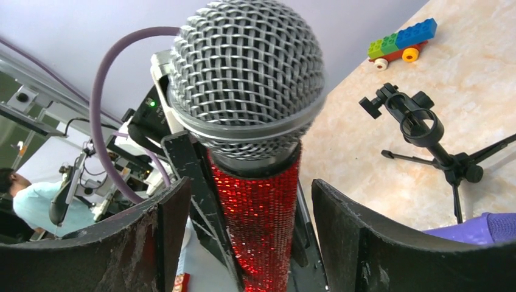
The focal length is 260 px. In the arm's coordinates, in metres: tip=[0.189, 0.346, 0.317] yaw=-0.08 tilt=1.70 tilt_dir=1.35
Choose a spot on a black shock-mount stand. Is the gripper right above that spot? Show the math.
Black shock-mount stand: pixel (421, 128)
Spot straight below the gripper: below the picture
Error right in the picture: about 0.087 m
Error up in the picture: about 0.075 m
Picture right, in the arm's axes = (cos(yaw), sin(yaw)) = (cos(-0.08), sin(-0.08)) = (0.997, -0.080)
Picture up, in the arm's axes = (-sin(yaw), cos(yaw)) = (0.080, 0.997)
Move = error right * picture right + error up * picture up = 0.087 * (0.997, -0.080) + 0.075 * (0.080, 0.997) = (0.093, 0.068) m
Goal = tip + move = (0.189, 0.346) + (0.093, 0.068) = (0.282, 0.414) m
Length of the move = sqrt(0.093^2 + 0.068^2) = 0.115 m
Lined up (within 0.02 m)? 0.115 >= 0.02, so no
